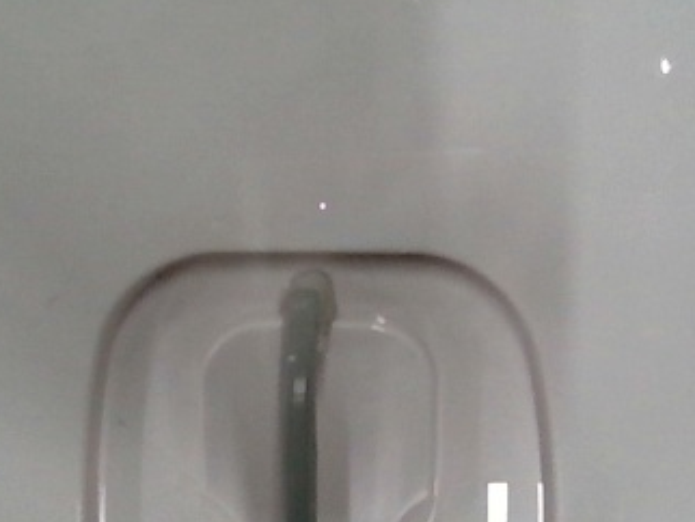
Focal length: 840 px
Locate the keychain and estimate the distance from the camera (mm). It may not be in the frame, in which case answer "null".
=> null
